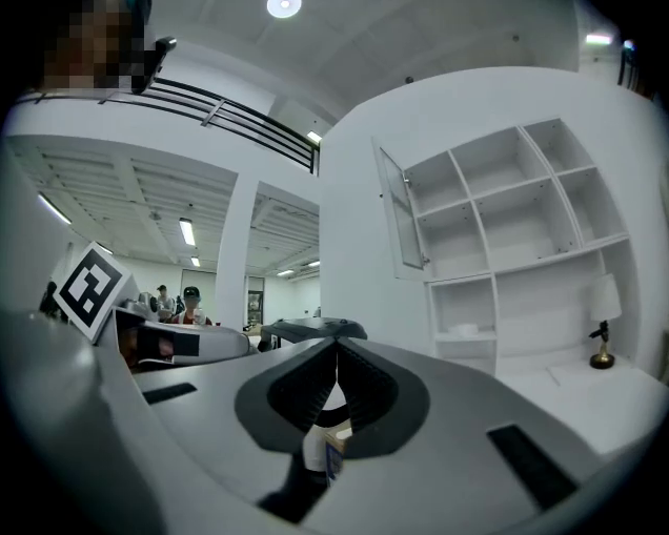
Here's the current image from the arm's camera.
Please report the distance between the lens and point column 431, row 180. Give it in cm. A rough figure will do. 83
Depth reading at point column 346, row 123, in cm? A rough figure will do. 173
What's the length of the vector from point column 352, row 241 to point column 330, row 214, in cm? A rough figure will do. 50
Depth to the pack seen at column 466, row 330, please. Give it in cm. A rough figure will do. 52
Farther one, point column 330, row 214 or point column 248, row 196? point column 330, row 214
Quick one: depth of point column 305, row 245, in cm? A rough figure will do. 387
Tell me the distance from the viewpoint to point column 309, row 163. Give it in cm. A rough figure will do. 222
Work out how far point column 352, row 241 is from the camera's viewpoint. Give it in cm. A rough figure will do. 140
